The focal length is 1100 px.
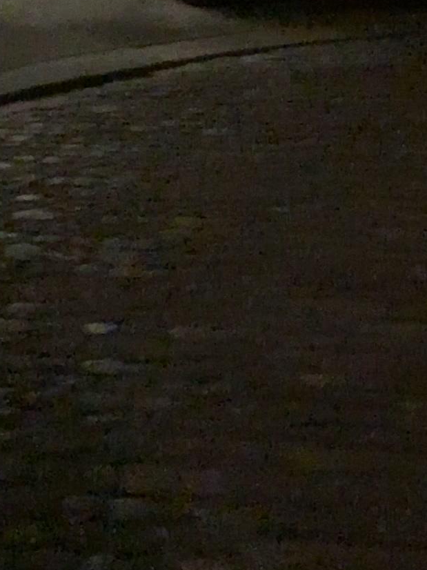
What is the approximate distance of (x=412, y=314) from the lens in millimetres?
2868

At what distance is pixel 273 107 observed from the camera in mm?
4521

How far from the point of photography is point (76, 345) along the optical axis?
270 cm

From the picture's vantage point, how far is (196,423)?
2408 millimetres

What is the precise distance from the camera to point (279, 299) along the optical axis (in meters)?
2.94

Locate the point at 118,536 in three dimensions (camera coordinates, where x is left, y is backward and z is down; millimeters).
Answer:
(176, -2068, 463)

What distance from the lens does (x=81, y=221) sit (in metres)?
3.39

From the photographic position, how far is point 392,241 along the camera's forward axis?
129 inches

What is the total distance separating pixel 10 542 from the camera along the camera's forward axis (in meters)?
2.05

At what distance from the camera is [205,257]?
3.16 m
